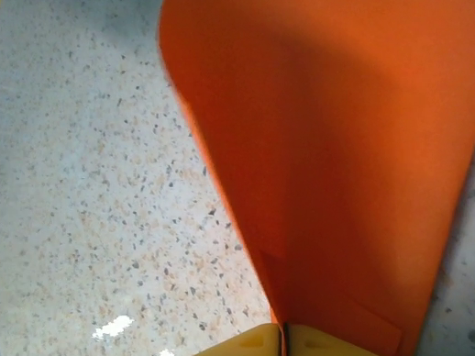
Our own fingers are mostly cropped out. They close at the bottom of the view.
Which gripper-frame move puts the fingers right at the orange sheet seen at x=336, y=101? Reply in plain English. The three-part move needed to put the fingertips on the orange sheet is 0.012 m right, 0.057 m up and 0.025 m forward.
